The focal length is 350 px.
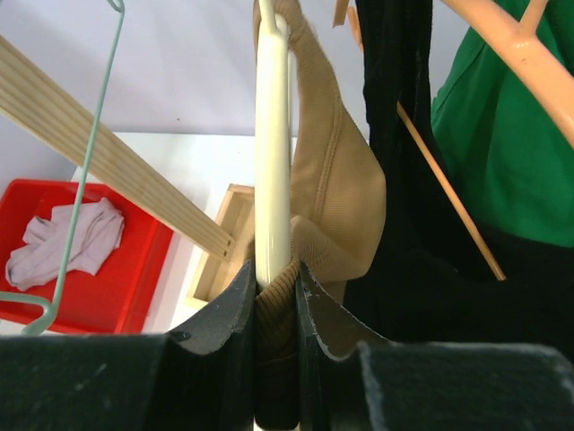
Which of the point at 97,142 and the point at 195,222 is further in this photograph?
the point at 195,222

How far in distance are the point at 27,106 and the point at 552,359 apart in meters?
0.36

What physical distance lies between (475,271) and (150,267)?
57.4 cm

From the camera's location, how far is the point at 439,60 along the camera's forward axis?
1.650ft

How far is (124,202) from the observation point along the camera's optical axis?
74.4cm

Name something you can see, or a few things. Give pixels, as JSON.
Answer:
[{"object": "hanger", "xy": [272, 135]}]

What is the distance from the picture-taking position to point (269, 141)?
0.14 metres

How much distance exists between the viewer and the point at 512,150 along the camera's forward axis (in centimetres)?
21.5

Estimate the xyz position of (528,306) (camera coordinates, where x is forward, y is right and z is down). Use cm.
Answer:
(15.4, 10.7, 3.9)

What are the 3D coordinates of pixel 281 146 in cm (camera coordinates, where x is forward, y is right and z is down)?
(13.5, -0.2, -2.7)

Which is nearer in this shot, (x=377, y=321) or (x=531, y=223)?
(x=531, y=223)

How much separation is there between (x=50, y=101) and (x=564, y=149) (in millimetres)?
377

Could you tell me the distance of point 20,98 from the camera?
0.28m

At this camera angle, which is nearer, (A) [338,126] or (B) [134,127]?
(A) [338,126]

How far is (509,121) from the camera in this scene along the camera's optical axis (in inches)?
8.31

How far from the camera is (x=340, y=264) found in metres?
0.18

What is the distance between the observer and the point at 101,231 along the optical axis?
73.6 centimetres

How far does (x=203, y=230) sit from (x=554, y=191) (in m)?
0.47
